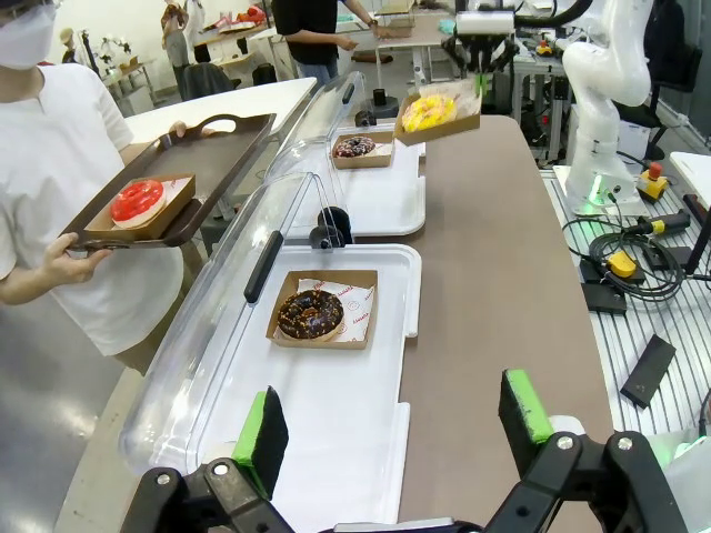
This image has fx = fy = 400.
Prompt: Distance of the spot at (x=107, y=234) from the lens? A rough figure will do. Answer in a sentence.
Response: It's about 50 centimeters away.

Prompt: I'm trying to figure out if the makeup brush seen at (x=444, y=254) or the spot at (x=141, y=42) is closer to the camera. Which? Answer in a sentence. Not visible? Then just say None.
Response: None

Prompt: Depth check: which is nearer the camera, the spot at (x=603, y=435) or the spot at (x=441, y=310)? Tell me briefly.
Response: Should be the spot at (x=603, y=435).

